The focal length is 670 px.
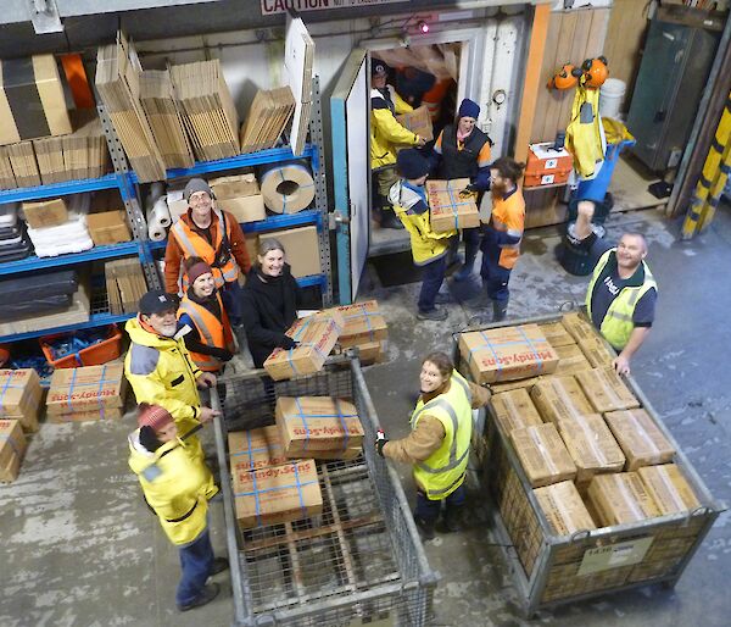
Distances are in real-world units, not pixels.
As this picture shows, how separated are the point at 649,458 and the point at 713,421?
1919 millimetres

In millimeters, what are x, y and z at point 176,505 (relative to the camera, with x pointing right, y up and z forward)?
(-1144, -1159, 4031)

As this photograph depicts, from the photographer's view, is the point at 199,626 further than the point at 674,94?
No

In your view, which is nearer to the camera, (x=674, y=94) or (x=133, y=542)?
(x=133, y=542)

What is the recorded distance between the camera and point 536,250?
26.2ft

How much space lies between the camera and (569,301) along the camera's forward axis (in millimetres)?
7086

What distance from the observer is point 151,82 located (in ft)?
17.7

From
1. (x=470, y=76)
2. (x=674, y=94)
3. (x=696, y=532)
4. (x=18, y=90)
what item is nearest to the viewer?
(x=696, y=532)

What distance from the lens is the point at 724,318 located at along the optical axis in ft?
22.9

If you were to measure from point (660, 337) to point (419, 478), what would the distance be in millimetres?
3528

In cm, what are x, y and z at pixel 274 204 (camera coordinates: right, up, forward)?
(-83, 100, 613)

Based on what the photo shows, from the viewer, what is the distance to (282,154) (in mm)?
5836

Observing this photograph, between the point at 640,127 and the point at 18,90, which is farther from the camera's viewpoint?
the point at 640,127

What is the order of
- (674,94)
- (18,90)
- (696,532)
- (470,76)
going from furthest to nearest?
1. (674,94)
2. (470,76)
3. (18,90)
4. (696,532)

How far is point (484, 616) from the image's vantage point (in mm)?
4645

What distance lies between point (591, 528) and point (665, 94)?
6656 millimetres

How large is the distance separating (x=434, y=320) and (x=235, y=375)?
2.71 meters

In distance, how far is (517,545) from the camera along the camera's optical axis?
468 cm

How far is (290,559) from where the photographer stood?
471 cm

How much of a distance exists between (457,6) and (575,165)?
2.31 metres

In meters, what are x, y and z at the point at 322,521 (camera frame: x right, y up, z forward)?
(-0.32, -1.54, 4.94)

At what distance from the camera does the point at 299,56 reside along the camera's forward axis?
17.0ft

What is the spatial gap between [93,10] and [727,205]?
7.77m
